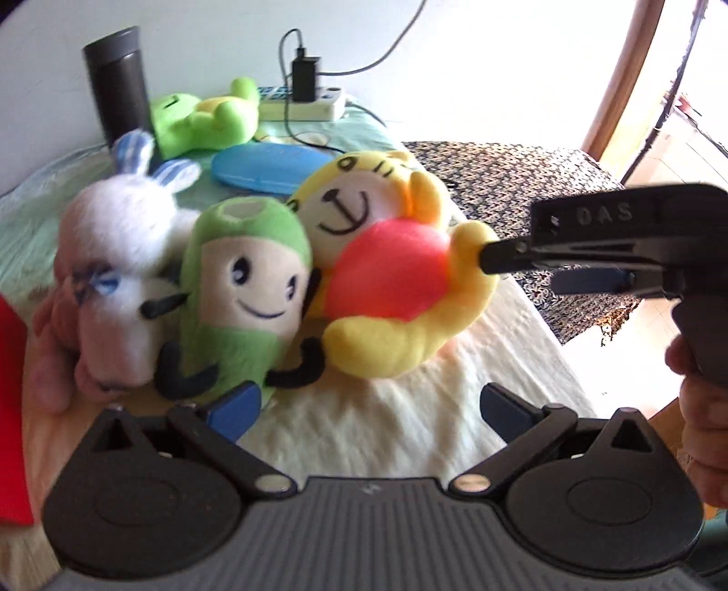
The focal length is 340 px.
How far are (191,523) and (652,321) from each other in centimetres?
214.5

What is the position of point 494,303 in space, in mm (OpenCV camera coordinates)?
(103, 1, 279)

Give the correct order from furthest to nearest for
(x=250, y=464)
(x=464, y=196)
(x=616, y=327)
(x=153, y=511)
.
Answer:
(x=616, y=327)
(x=464, y=196)
(x=250, y=464)
(x=153, y=511)

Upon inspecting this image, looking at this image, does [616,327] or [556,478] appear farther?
[616,327]

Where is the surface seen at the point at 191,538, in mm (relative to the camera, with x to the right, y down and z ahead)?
(-30, 39, 40)

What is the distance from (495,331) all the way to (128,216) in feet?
0.860

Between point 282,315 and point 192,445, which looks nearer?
point 192,445

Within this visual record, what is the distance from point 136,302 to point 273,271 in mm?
76

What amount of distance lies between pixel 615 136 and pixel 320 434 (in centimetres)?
131.1

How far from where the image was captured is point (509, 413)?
0.108 metres

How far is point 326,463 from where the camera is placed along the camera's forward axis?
186 mm

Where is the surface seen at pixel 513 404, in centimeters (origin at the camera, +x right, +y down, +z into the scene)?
(4.8, 3.6, 10.7)

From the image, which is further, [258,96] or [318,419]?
[258,96]

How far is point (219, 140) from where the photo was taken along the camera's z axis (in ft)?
1.115

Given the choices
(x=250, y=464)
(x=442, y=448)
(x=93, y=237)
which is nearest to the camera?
(x=250, y=464)

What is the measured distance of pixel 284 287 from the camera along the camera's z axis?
0.165 metres

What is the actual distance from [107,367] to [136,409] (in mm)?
58

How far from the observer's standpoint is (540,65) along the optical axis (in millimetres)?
631

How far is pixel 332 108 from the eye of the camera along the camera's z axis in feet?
1.406

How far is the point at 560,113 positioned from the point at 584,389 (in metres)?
0.936

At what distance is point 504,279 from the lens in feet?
0.980

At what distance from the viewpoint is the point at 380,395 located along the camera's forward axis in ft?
0.714

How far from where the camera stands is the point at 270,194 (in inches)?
12.66
